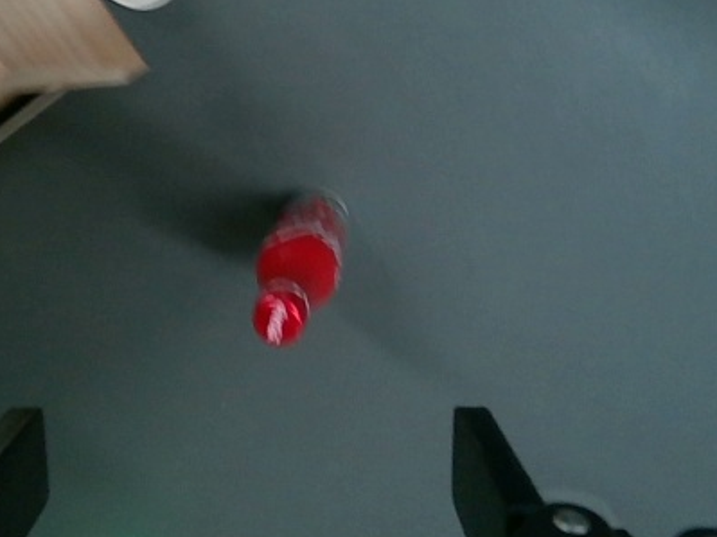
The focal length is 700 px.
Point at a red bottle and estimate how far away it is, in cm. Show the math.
Location: (299, 264)
Opposite edges: (257, 264), (339, 274)
Apparent span = √((339 - 257)² + (274 - 264)²) = 83 px
Physical span ≈ 5.1 cm
Depth = focal length · physical span / apparent span = 700 · 5.1 / 83 = 43.0 cm
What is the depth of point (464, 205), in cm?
52.8
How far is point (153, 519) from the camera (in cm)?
63.4
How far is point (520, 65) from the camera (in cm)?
50.0
